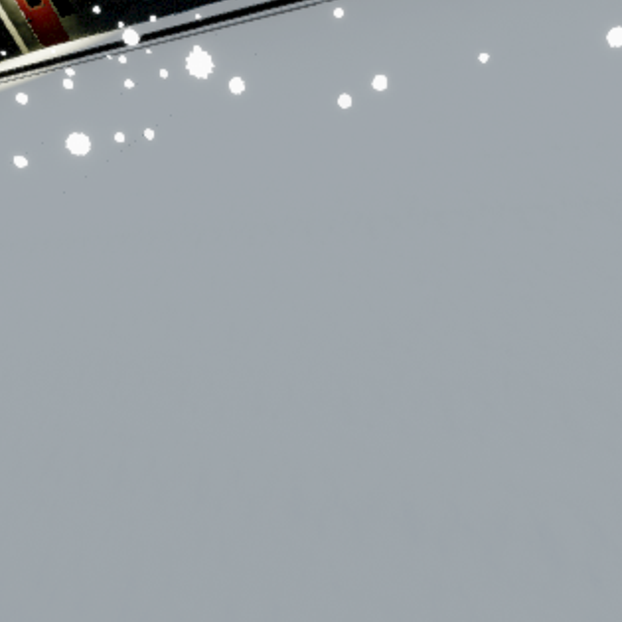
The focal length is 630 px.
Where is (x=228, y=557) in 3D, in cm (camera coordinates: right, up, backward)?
(-38, -121, -315)

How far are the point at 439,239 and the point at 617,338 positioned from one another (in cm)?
178

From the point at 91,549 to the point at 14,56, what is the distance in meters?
25.3

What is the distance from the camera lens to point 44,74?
20.5 m

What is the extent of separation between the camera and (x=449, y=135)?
632cm

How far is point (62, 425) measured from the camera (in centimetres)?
462

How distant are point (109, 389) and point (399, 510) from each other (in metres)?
2.61

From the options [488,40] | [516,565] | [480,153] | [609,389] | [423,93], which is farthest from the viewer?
[488,40]

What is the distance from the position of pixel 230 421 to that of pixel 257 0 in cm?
1515

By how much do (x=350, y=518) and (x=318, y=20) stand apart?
1258 cm

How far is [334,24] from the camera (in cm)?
1259

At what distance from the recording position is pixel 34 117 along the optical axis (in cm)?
1493

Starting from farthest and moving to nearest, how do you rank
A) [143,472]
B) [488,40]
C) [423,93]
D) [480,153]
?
[488,40], [423,93], [480,153], [143,472]

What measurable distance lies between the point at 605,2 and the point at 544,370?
702 centimetres

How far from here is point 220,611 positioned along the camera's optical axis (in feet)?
9.54

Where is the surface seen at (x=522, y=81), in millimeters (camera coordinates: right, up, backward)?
(2375, 2544, -6794)

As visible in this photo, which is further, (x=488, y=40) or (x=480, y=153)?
(x=488, y=40)

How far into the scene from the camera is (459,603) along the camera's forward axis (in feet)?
8.17

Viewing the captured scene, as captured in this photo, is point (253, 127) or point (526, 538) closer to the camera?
point (526, 538)

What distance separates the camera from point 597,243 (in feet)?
13.2

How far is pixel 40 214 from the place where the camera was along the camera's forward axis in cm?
884

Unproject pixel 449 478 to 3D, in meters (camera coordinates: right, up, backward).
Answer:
(0.69, -0.82, -3.00)

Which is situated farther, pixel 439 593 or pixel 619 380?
pixel 619 380
